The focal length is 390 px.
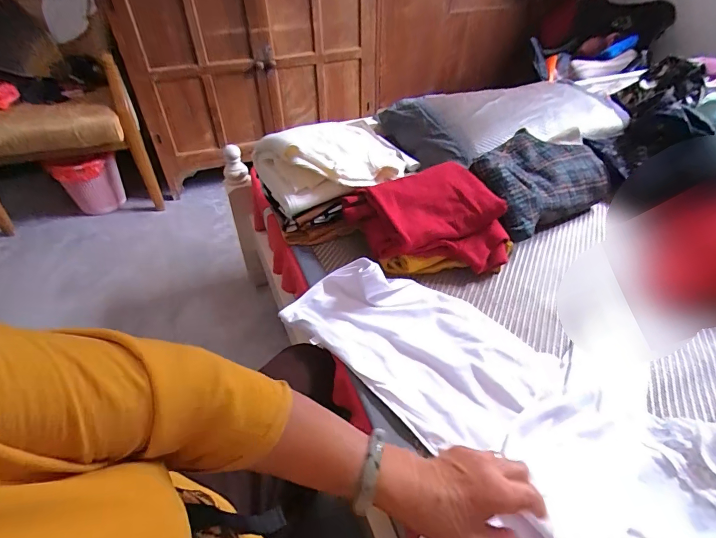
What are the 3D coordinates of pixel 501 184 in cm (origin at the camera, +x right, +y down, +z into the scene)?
(26.1, -15.3, 71.6)

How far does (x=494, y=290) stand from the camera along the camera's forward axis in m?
0.691

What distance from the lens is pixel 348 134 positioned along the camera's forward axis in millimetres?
783

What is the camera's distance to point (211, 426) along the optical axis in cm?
29.3

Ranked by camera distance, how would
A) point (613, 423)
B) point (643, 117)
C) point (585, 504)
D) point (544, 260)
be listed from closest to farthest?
point (585, 504)
point (613, 423)
point (544, 260)
point (643, 117)

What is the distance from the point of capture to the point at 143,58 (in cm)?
108.6

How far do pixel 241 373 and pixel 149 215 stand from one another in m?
1.397

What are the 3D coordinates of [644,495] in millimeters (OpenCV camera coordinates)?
(301, 238, 414)

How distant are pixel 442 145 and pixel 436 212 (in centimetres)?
34.3

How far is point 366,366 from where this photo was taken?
0.553 meters

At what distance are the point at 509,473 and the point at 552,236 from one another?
0.584 meters

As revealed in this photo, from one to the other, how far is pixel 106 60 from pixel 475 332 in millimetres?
1278

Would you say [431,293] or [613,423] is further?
[431,293]

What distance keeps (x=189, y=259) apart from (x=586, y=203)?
4.021ft

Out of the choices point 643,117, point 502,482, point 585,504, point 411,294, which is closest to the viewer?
point 502,482

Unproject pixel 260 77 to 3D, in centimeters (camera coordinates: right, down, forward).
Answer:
(-32.0, -62.7, 129.3)

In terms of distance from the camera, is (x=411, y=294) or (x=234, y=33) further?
(x=234, y=33)

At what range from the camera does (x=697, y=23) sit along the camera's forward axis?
4.586ft

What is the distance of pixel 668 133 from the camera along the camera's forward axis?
0.856 meters

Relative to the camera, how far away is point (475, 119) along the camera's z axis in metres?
0.976

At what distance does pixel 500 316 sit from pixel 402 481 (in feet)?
1.223

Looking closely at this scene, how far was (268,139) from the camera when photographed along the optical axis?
28.13 inches

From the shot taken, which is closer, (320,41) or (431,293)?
(431,293)
